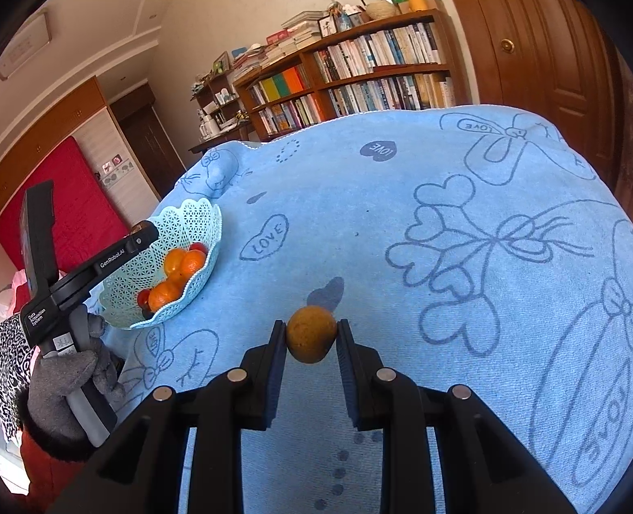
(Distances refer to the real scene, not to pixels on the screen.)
Input: How far is point 355,246 away from point 144,211?
Output: 374.5 cm.
Input: is point 233,121 closer than 80 cm to the camera
Return a boolean.
Output: False
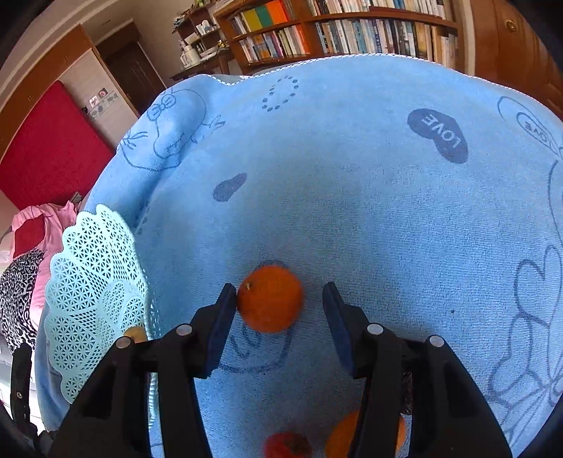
Input: How far is point 247,339 away from point 246,56?
Output: 192.3 cm.
Input: is point 236,129 closer than 15 cm to the camera
Return a boolean.
Output: False
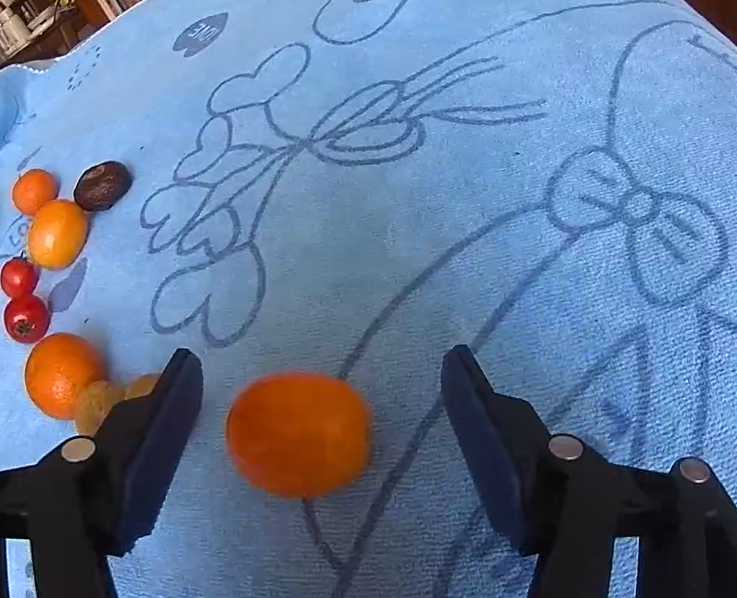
Input: How far is point 505,216 away from point 561,397?
Output: 7.0 cm.
Input: is point 574,53 closer than 50 cm to the camera
Return a boolean.
Output: True
